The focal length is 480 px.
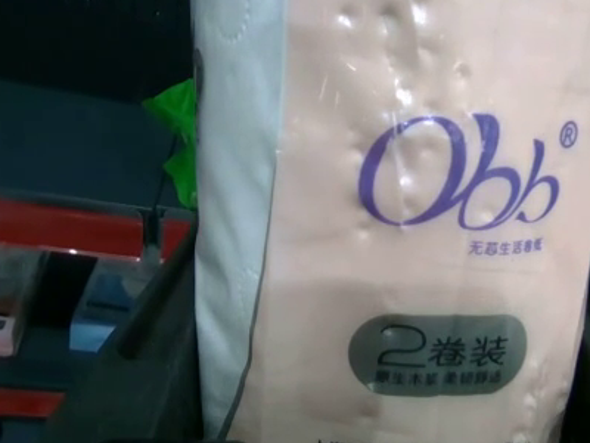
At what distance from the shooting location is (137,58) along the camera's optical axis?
524mm

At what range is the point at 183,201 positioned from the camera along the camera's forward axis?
40.1 centimetres

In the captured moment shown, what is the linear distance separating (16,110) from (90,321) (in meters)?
0.37

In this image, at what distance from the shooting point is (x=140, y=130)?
1.530ft

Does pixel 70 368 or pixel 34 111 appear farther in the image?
pixel 70 368

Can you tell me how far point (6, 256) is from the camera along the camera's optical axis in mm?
765

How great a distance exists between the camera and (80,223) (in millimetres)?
381

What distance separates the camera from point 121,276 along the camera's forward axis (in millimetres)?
783

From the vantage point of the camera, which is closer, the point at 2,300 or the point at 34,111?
the point at 34,111

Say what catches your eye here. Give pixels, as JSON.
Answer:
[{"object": "paper pack", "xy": [421, 160]}]

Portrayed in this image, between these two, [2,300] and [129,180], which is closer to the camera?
[129,180]

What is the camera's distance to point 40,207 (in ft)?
1.24

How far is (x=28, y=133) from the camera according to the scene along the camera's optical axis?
1.437 ft

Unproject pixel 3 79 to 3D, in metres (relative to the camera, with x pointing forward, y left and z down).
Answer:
(0.480, 0.274, -0.134)

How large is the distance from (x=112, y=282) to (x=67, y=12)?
0.40 metres

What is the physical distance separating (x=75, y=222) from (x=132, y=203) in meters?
0.04

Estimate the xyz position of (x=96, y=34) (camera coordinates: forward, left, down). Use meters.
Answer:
(0.534, 0.209, -0.198)

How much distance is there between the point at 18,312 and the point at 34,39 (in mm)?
400
